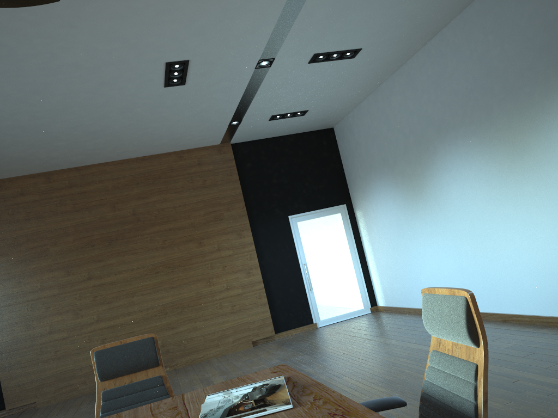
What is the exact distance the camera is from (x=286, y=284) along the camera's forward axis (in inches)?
352

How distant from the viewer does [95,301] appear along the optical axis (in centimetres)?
799

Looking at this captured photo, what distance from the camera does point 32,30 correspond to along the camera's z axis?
4.03 m

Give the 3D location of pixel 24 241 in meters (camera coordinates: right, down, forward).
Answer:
(-4.12, 0.16, 7.82)

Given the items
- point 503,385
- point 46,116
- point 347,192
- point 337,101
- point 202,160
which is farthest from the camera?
point 347,192

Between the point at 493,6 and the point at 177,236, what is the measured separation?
5.80m

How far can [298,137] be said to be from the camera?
937cm

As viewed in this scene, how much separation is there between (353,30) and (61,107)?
3500 millimetres

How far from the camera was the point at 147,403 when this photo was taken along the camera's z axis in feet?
9.33

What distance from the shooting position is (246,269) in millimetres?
8696

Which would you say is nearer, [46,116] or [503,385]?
[503,385]

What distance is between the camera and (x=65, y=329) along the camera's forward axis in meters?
7.82

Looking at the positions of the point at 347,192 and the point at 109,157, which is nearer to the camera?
the point at 109,157

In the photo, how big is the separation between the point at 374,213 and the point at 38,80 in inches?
227

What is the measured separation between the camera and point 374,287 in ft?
30.6

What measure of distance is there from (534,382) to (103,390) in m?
3.17

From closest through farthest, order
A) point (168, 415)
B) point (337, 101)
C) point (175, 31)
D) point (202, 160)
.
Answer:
1. point (168, 415)
2. point (175, 31)
3. point (337, 101)
4. point (202, 160)

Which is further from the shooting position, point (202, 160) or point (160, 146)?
point (202, 160)

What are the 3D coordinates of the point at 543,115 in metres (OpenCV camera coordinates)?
(2.66, -1.17, 4.87)

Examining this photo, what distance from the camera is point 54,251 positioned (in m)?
7.92

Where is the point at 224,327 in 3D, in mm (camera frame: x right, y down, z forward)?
(-952, 1698, 8474)

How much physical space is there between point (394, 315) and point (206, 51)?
5460 mm

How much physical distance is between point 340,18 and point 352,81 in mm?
2120
